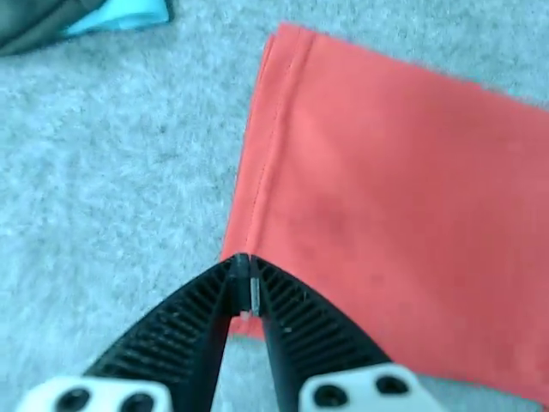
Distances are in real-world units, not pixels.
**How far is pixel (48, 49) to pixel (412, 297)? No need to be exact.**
0.22 m.

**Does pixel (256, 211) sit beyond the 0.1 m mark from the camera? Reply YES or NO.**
YES.

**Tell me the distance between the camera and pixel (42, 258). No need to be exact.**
0.19 m.

